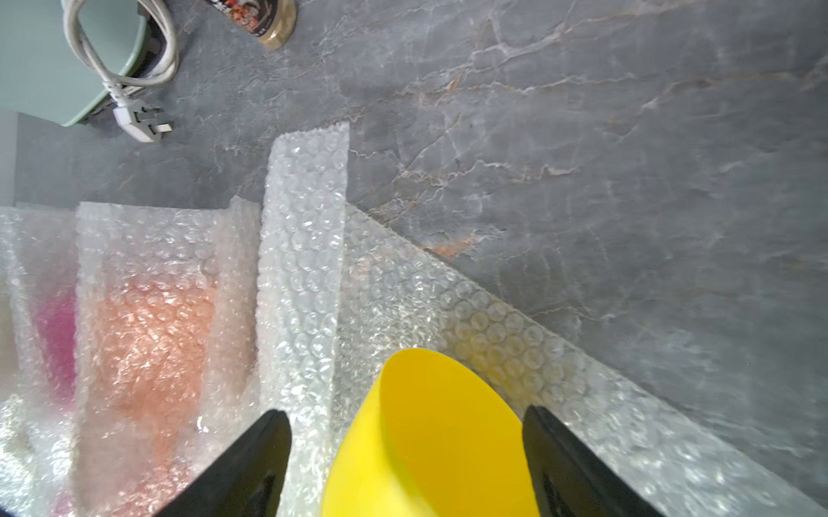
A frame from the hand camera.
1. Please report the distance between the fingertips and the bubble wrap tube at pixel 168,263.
Approximately 0.191 m.
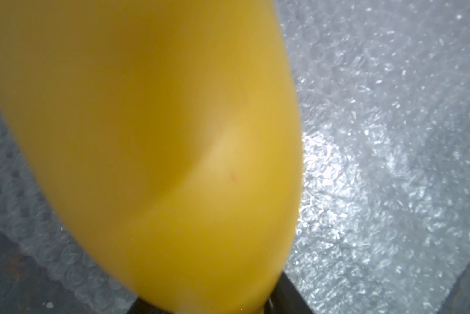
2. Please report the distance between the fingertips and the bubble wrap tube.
Approximately 0.169 m.
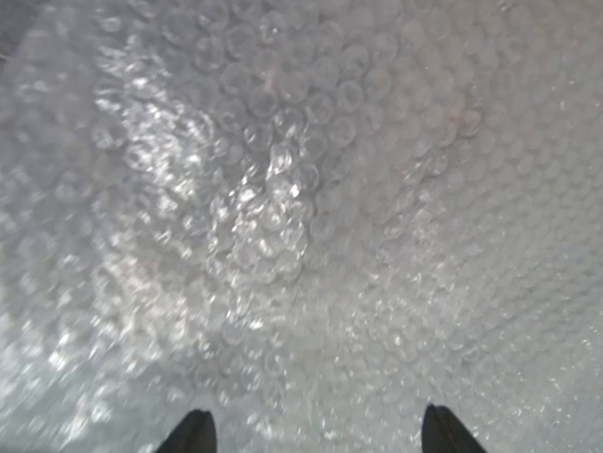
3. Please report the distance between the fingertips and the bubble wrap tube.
Approximately 0.083 m.
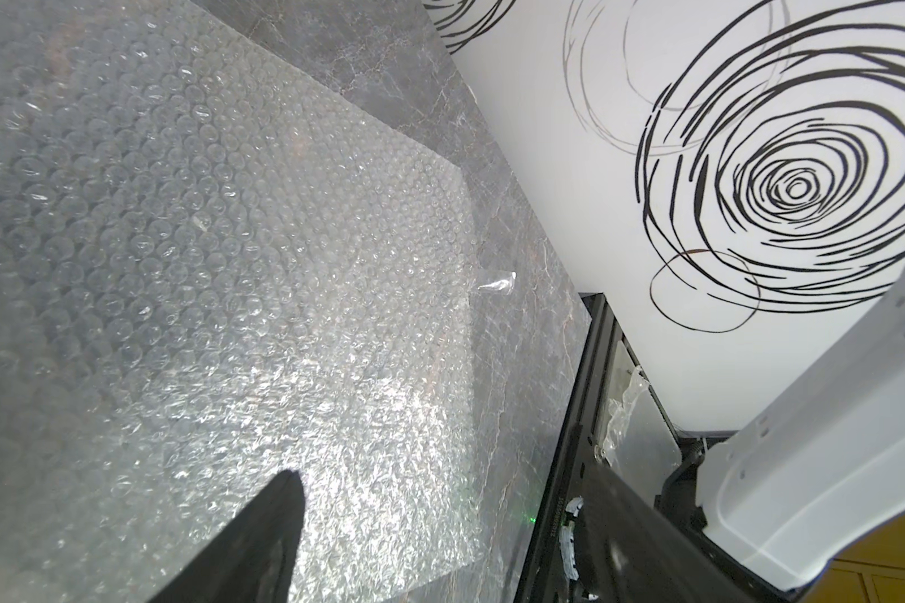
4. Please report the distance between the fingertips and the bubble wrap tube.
Approximately 0.156 m.
